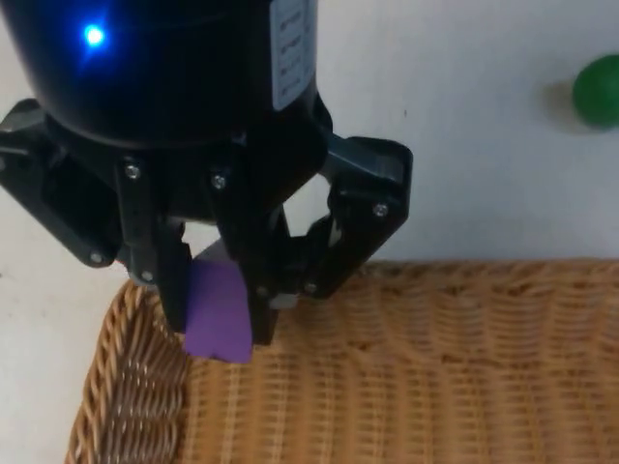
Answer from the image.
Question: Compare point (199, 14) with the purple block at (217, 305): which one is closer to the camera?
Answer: Between point (199, 14) and the purple block at (217, 305), the lens is nearest to point (199, 14).

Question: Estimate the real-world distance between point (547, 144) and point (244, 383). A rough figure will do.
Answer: Point (547, 144) and point (244, 383) sit about 9 inches from each other.

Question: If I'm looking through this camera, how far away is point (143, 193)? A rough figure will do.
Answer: Point (143, 193) sits 6 inches from the camera.

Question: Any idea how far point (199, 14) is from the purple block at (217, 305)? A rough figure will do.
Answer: The actual distance between point (199, 14) and the purple block at (217, 305) is close to 5 inches.

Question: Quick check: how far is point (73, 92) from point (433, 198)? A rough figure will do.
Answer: Taking depth into account, point (73, 92) and point (433, 198) are 11 inches apart.

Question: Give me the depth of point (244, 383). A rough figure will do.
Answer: In camera coordinates, point (244, 383) has a depth of 13 inches.

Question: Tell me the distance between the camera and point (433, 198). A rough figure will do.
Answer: The scene depth at point (433, 198) is 14 inches.

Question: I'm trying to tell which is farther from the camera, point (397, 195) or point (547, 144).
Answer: When point (397, 195) and point (547, 144) are compared by camera distance, the farther is point (547, 144).

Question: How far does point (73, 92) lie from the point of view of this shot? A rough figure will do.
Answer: From the look of it, point (73, 92) is 4 inches from the camera.

